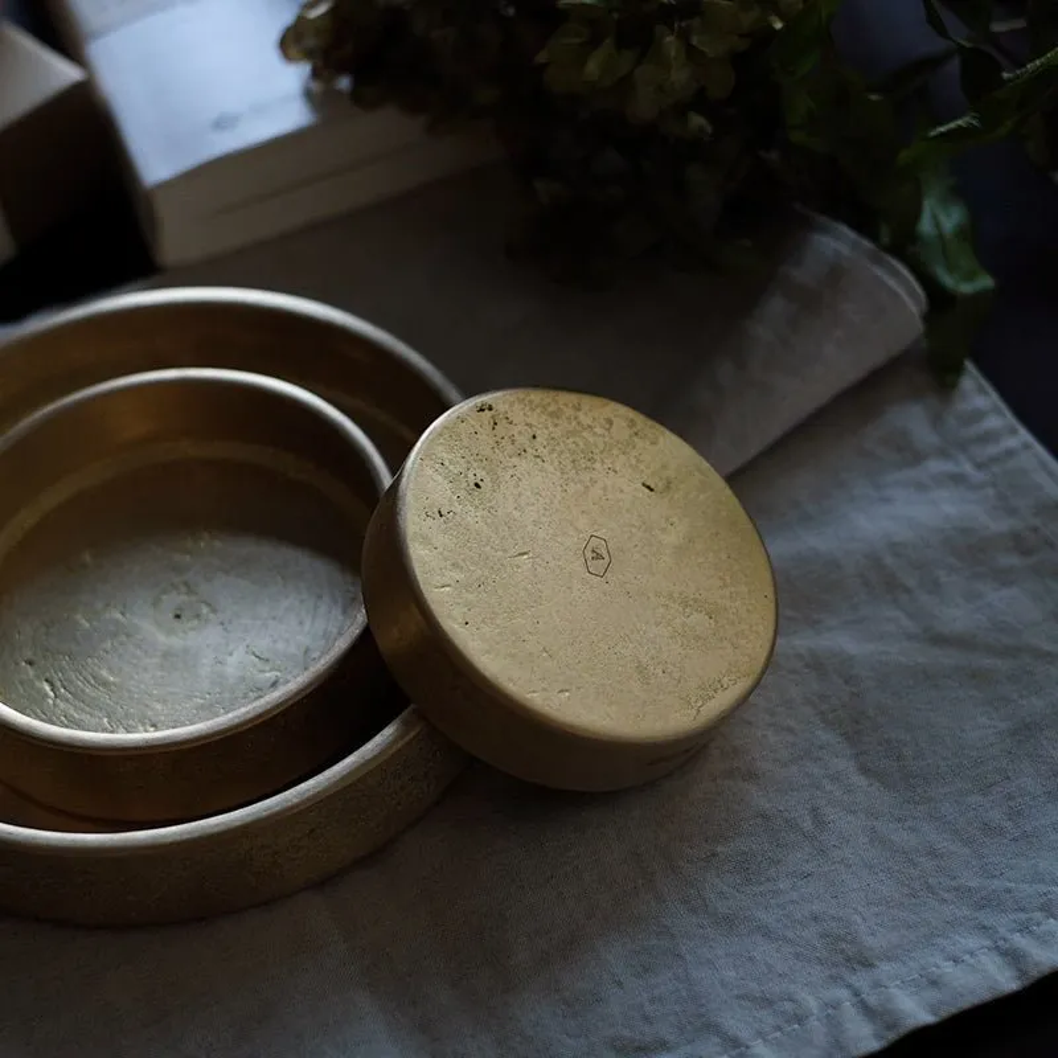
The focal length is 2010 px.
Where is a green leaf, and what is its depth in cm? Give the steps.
Position in the image: (950, 274)
Edge pixels: (939, 171), (958, 374)
Span in the image = √((958 − 939)² + (374 − 171)²) = 204 px
Actual span ≈ 7.0 cm
Depth = focal length × actual span / span in the image = 2010 × 7.0 / 204 = 69.0 cm
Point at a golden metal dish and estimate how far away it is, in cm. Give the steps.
Position in the image: (566, 587)
Edge pixels: (404, 464), (729, 710)
Span in the image = √((729 − 404)² + (710 − 464)²) = 408 px
Actual span ≈ 11.4 cm
Depth = focal length × actual span / span in the image = 2010 × 11.4 / 408 = 56.2 cm
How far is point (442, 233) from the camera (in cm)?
73.7
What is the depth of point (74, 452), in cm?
64.7
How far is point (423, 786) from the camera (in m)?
0.566
